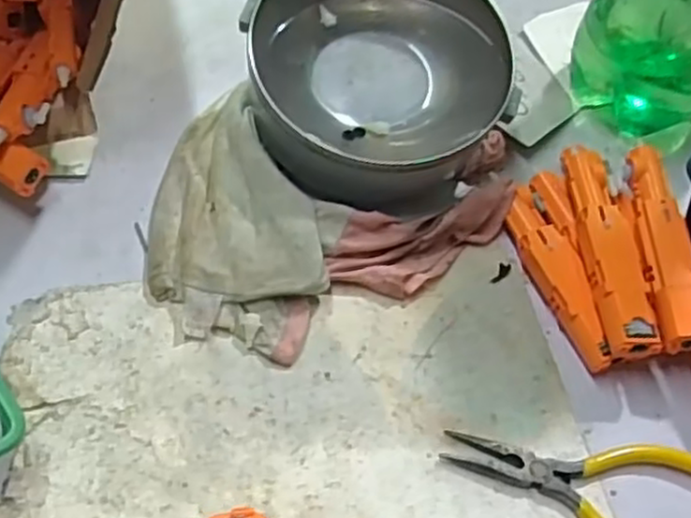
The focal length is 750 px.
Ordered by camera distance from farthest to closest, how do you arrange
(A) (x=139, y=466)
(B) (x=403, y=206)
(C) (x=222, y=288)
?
(B) (x=403, y=206) → (C) (x=222, y=288) → (A) (x=139, y=466)

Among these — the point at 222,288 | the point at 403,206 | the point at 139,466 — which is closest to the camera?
the point at 139,466

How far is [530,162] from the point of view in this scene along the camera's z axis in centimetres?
46.2

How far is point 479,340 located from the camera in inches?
15.47

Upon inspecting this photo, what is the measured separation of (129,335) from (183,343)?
28 mm

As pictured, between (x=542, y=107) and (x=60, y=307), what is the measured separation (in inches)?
12.31

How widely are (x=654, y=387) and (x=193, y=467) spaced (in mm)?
234

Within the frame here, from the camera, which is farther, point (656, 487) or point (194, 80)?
point (194, 80)

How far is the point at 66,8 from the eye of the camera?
39.5 centimetres

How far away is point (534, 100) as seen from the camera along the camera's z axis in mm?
479

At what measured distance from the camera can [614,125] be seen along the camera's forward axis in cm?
49.0

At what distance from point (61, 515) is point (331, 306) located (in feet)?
0.536

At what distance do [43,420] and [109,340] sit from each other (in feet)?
0.161

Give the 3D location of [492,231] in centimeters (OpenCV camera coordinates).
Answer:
(8.3, -1.5, 42.6)

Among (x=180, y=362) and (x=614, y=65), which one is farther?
(x=614, y=65)

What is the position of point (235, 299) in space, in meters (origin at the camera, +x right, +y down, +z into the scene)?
(-0.056, 0.020, 0.379)

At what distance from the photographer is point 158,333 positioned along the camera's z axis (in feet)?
1.227

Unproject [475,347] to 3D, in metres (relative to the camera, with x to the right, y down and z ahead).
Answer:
(0.067, 0.046, 0.390)

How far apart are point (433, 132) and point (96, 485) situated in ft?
0.824

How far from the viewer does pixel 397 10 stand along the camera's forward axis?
40.7 cm

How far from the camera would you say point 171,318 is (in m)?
0.379

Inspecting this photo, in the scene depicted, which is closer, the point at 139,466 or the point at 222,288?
the point at 139,466

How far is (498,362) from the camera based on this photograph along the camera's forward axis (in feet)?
1.270
